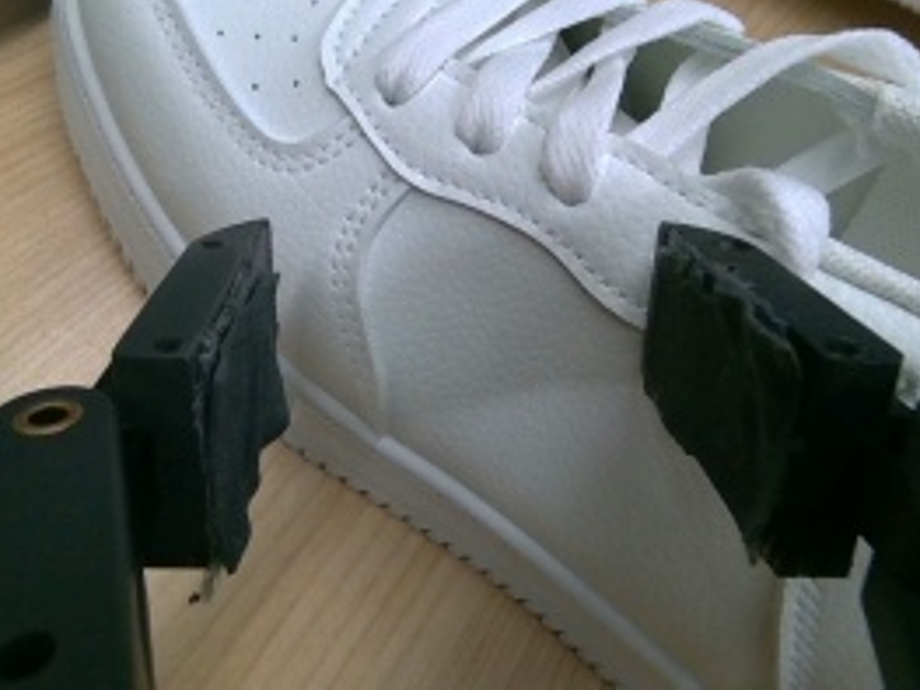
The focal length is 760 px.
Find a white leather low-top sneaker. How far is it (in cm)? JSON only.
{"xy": [355, 71], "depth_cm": 12.6}
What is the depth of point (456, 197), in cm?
11.8
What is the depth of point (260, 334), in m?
0.093
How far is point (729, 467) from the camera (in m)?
0.081
